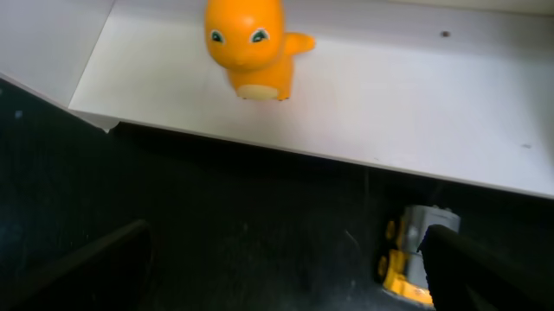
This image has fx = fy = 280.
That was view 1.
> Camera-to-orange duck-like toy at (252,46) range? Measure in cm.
20.0
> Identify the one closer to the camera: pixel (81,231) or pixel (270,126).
pixel (270,126)
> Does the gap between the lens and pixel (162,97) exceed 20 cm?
yes
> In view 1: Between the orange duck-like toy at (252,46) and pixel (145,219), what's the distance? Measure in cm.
28.5
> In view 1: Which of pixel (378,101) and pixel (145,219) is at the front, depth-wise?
pixel (378,101)
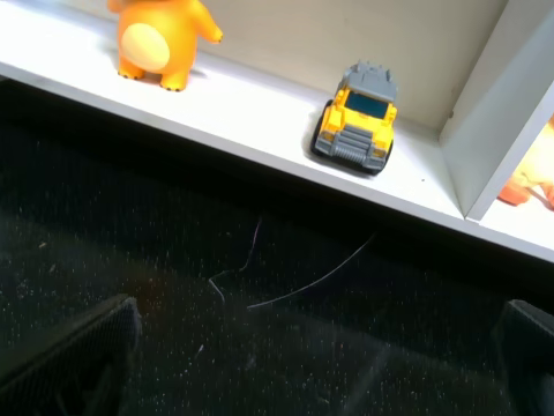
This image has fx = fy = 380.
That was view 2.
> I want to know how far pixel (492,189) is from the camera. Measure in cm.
28.0
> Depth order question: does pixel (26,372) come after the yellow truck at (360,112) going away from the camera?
no
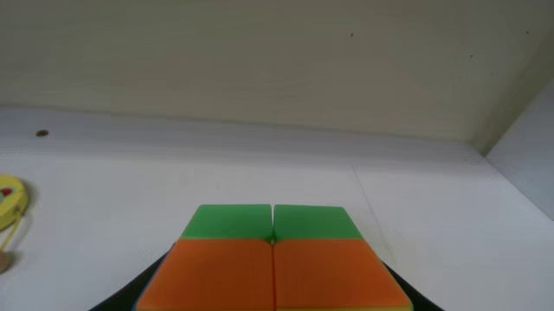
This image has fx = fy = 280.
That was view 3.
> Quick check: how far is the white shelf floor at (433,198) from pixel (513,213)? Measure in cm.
7.9
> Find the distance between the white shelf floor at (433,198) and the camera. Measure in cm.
25.0
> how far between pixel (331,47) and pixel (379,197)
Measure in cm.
13.2
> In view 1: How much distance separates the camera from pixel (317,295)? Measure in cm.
32.7
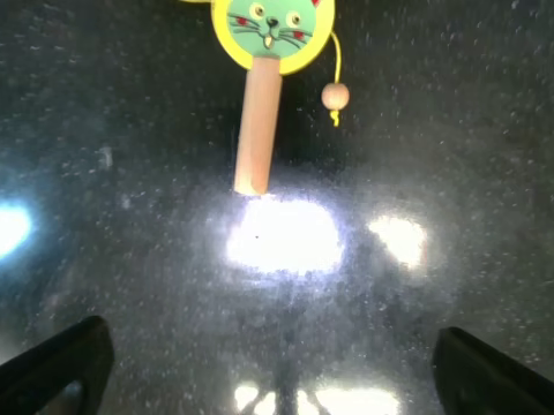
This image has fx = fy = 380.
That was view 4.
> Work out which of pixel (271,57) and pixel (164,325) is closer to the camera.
pixel (271,57)
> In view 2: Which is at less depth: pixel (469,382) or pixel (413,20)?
pixel (469,382)
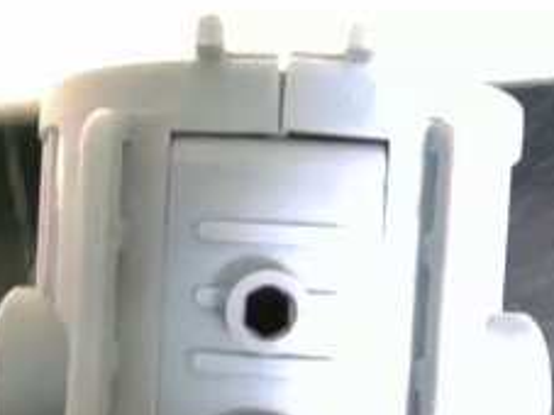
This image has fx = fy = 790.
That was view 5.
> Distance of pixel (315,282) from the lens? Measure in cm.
6.9
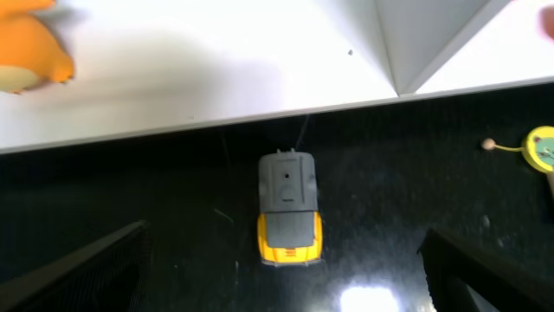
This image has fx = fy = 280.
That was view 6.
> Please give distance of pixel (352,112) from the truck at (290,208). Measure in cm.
14.8
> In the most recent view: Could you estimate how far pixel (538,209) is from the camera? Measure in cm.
28.7
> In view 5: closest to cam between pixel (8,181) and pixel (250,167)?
pixel (250,167)
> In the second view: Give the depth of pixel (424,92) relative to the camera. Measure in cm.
42.8
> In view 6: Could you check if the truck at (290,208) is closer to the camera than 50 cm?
yes
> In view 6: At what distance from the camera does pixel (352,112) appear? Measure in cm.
31.6
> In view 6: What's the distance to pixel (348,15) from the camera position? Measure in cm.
24.0
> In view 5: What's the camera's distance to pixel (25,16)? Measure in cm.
15.9
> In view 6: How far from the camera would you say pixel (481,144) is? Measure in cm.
30.4
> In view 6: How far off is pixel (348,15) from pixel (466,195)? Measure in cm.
22.1
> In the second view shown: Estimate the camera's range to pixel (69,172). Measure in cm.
36.8
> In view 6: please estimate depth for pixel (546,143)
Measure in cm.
29.1
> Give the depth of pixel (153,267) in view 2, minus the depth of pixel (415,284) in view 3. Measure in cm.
11.8
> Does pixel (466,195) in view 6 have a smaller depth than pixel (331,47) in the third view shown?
no
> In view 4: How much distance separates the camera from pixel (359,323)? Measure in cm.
19.3
